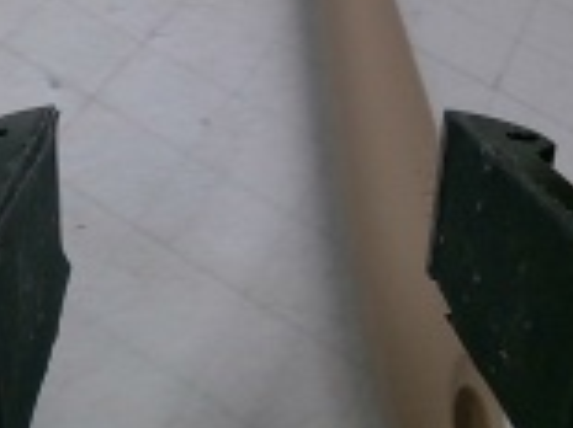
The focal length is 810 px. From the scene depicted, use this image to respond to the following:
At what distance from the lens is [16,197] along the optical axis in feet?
0.262

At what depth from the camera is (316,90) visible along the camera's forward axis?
0.578ft

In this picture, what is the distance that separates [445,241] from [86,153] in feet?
0.248

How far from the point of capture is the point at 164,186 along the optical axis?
153 millimetres

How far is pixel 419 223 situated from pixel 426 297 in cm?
1.7

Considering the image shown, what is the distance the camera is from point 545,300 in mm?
85

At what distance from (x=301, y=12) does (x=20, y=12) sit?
0.213ft

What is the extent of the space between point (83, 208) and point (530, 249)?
86 mm

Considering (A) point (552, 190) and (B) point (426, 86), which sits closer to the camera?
(A) point (552, 190)

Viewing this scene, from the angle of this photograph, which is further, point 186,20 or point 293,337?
point 186,20

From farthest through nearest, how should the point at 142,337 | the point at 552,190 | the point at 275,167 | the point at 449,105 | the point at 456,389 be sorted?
the point at 449,105 → the point at 275,167 → the point at 142,337 → the point at 456,389 → the point at 552,190

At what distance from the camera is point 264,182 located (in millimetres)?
160

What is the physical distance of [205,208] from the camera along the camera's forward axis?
15.3cm

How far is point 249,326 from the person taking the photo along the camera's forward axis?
0.143 metres

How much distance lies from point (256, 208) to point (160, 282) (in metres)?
0.025

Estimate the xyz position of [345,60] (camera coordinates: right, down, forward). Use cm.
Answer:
(1.2, -3.3, 17.1)

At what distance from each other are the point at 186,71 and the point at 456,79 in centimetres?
6.3

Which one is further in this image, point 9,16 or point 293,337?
point 9,16

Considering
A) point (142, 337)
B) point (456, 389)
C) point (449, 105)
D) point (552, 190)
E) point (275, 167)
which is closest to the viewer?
point (552, 190)

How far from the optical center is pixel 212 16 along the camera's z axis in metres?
0.180

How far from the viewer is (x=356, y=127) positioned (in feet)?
0.525

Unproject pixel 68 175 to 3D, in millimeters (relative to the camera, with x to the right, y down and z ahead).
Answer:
(-42, -7, 149)

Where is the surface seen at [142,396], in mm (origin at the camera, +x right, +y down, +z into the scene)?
(-24, 29, 132)
